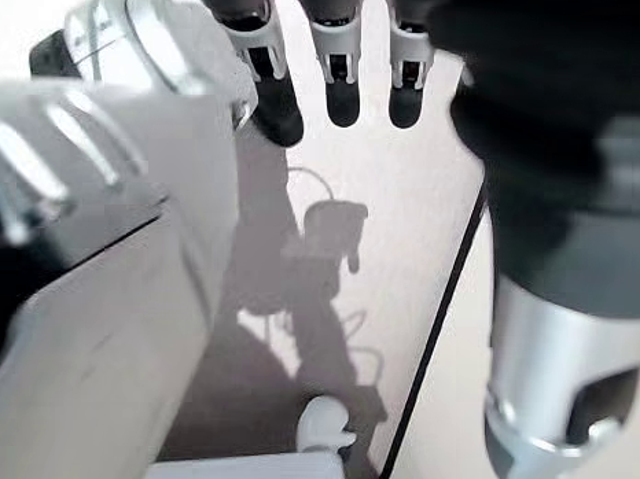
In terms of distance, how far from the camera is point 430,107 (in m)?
0.687

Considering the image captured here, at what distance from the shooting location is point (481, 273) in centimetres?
71.9

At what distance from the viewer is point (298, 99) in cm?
66.5

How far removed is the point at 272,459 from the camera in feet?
2.424

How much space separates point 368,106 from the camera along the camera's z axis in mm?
677

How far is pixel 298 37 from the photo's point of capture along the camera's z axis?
63.3 cm

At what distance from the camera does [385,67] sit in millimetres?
659
